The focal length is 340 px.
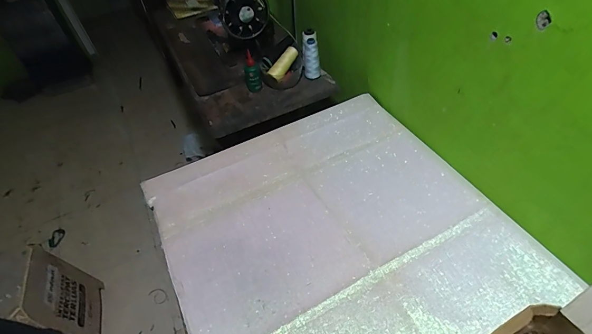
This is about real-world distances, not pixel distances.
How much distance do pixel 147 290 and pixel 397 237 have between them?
46.82 inches

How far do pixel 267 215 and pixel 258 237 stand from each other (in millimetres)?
55

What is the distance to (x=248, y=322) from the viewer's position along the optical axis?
55.4cm

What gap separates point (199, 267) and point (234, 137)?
401 mm

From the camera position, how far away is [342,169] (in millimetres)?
762

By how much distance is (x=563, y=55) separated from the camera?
0.456 m

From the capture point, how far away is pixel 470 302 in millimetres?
546

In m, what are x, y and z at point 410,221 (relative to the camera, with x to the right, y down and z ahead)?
(0.222, 0.105, 0.660)

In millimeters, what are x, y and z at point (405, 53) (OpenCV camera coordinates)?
(241, -249, 747)

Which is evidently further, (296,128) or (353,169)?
(296,128)

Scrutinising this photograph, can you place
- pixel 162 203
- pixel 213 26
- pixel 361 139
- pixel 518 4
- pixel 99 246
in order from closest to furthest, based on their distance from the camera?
pixel 518 4
pixel 162 203
pixel 361 139
pixel 213 26
pixel 99 246

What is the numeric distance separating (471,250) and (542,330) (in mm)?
150

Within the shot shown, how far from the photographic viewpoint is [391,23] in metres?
0.754

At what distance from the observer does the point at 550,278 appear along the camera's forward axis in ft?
1.815

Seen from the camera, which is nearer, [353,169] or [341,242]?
[341,242]

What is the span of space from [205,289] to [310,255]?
0.195 metres

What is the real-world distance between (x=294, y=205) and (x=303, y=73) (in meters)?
0.469

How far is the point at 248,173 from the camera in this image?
2.531 ft

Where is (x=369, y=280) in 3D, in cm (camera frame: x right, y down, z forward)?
(12.6, 19.5, 58.1)

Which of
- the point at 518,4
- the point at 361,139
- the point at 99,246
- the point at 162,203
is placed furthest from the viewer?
the point at 99,246

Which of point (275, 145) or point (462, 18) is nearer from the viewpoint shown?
point (462, 18)

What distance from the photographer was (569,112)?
474mm

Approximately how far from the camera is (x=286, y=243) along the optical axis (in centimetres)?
65.0
